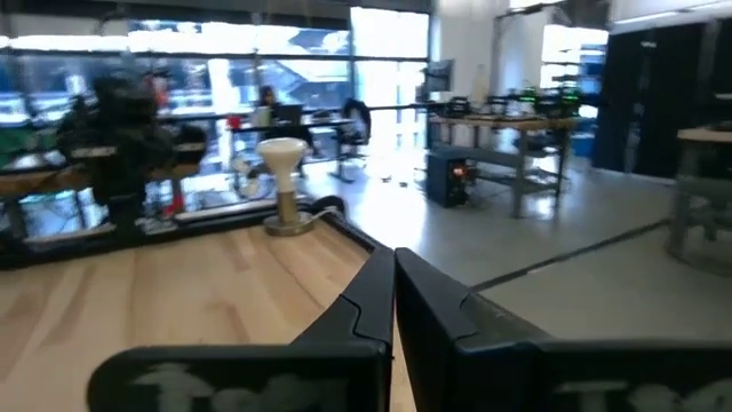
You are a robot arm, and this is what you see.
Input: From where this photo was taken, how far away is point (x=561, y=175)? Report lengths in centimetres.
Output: Approximately 356.4 centimetres.
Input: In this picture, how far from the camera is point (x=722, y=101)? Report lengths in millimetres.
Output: Looks like 2319 millimetres.
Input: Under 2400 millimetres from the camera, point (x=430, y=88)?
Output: no
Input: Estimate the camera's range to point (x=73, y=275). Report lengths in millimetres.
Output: Approximately 581 millimetres.
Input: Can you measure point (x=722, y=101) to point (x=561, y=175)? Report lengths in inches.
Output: Just about 53.1 inches.
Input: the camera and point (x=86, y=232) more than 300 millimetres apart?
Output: yes
